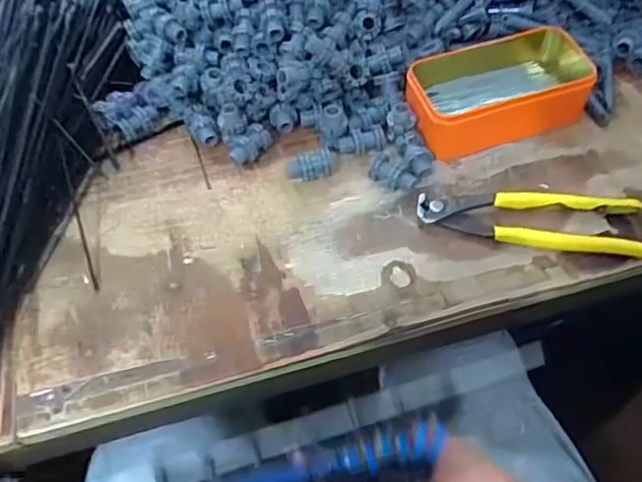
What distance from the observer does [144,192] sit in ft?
1.59

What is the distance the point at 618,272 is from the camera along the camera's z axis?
1.395 feet

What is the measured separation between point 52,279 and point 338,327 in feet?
0.73

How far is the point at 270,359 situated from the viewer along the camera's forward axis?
0.40 meters

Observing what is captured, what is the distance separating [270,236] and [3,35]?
0.28 m

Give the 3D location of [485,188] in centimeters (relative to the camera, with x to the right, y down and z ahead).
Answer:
(13.2, -4.2, 46.8)

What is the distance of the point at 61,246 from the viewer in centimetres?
45.5

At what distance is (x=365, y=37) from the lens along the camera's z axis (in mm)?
505

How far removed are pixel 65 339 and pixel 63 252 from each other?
7.4 centimetres

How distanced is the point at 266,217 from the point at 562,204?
9.06 inches

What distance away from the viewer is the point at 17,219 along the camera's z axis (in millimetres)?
430

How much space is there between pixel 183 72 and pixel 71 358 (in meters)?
0.25

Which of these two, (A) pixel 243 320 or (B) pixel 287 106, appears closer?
(A) pixel 243 320

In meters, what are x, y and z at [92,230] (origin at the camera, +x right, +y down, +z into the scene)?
(-0.182, -0.009, 0.465)

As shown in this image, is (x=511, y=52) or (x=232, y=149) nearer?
(x=232, y=149)

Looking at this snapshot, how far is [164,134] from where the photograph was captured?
0.52 meters

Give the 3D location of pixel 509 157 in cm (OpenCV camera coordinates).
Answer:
(15.8, -7.0, 48.5)

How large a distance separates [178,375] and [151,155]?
0.21 metres

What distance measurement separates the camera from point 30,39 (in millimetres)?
470

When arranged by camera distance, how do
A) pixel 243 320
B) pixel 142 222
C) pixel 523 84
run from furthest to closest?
pixel 523 84, pixel 142 222, pixel 243 320

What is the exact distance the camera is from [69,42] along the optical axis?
19.19 inches

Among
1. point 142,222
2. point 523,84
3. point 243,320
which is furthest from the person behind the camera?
point 523,84
